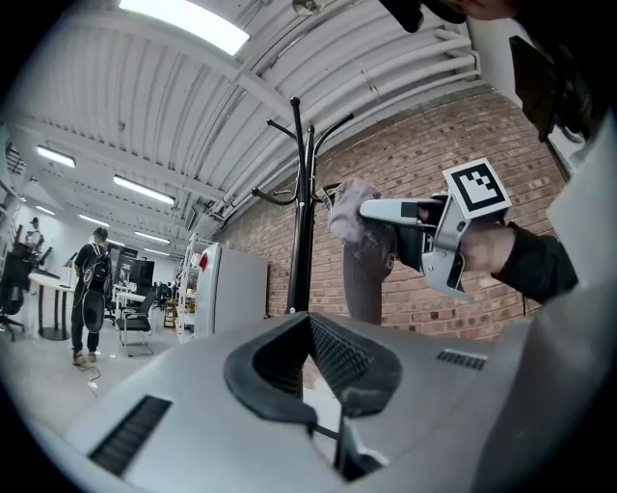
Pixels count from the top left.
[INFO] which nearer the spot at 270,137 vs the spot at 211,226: the spot at 270,137
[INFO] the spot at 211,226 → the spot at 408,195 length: 385.9 cm
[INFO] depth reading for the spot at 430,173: 71.7 cm
